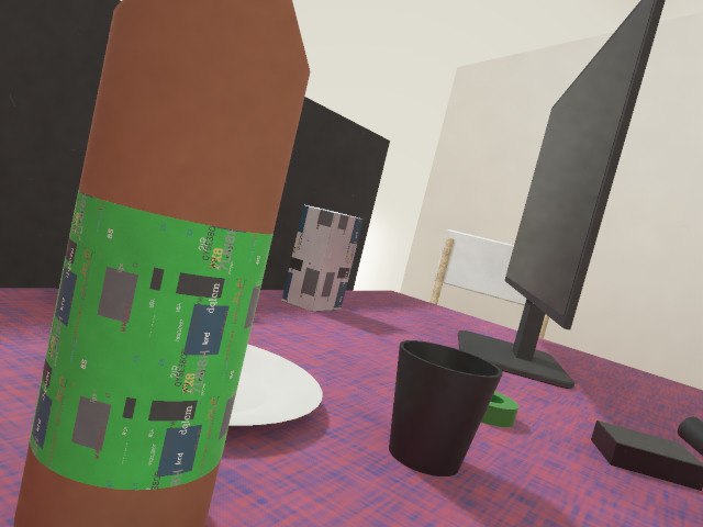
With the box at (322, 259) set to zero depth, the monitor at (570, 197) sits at -6.1 inches.
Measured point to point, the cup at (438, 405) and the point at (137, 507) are 8.7 inches apart.
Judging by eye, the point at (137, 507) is 9.1 inches from the camera.
